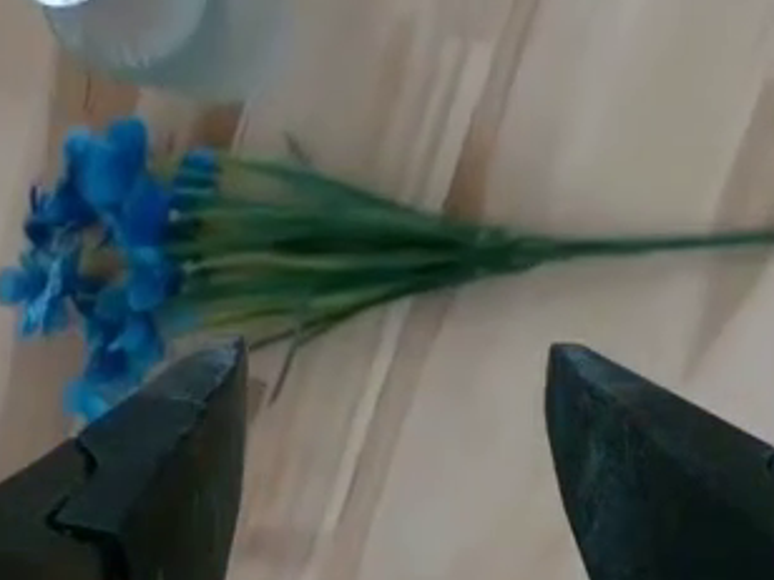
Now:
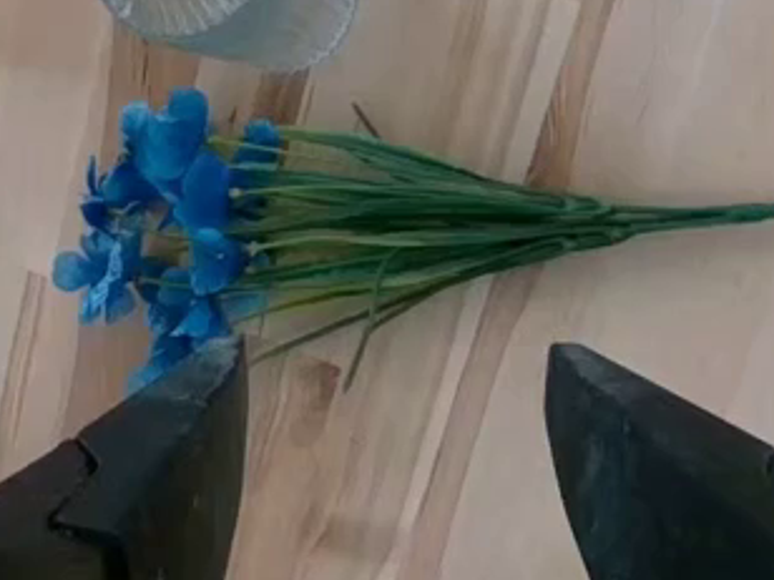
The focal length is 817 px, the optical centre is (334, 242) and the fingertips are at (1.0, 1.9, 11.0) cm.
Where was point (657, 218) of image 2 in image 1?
[560, 248]
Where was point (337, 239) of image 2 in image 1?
[268, 261]
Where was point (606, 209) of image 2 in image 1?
[515, 239]
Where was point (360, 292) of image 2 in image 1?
[287, 311]
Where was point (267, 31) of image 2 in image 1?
[206, 67]
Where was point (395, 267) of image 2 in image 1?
[322, 288]
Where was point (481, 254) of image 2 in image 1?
[402, 277]
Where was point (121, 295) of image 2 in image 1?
[59, 310]
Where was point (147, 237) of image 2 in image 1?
[84, 255]
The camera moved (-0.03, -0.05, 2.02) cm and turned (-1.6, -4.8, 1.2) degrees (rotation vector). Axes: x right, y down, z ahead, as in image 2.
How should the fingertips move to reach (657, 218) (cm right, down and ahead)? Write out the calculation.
Same point in image 1: (560, 248)
Lens distortion: small, but the point shifts too little to triangulate reliably
Depth ≈ 27.3 cm
Right of the camera = (x - centre x) · depth / focal length = (657 - 334) · 27.3 / 817 = 10.8 cm
Down from the camera = (y - centre y) · depth / focal length = (218 - 242) · 27.3 / 817 = -0.8 cm
Offset = (right, down, depth) - fingertips = (10.8, -0.8, 27.3) - (1.0, 1.9, 11.0) = (9.8, -2.7, 16.3) cm
Between the fingers? no
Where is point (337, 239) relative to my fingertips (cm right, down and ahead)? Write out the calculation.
Same point in image 1: (268, 261)
Lens distortion: small
Corrected for the turn = (268, 261) rotated by (1.6, 4.8, -1.2) degrees = (337, 239)
Parallax in x = 337 - 337 = 0 px, too small to triangulate
Depth ≈ 27.9 cm
Right of the camera = (x - centre x) · depth / focal length = (337 - 334) · 27.9 / 817 = 0.1 cm
Down from the camera = (y - centre y) · depth / focal length = (239 - 242) · 27.9 / 817 = -0.1 cm
Offset = (right, down, depth) - fingertips = (0.1, -0.1, 27.9) - (1.0, 1.9, 11.0) = (-0.9, -2.0, 16.9) cm
Between the fingers? no
